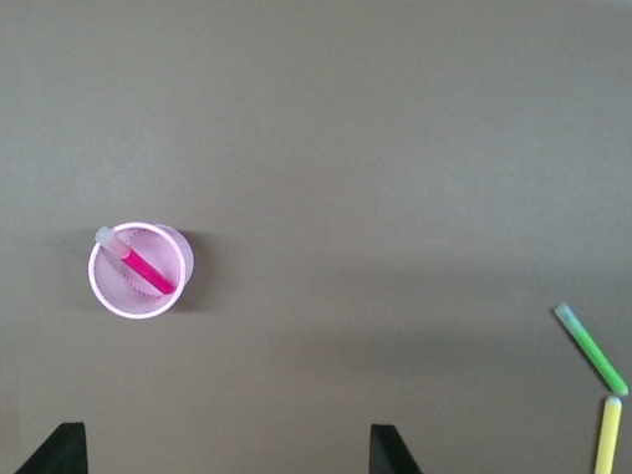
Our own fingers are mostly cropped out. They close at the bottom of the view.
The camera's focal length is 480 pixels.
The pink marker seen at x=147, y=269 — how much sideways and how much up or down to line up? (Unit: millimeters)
Translate 102 mm left and 36 mm up.
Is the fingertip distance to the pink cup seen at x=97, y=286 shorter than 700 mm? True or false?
true
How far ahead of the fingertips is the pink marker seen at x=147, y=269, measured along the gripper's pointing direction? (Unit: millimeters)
Something like 326 mm.
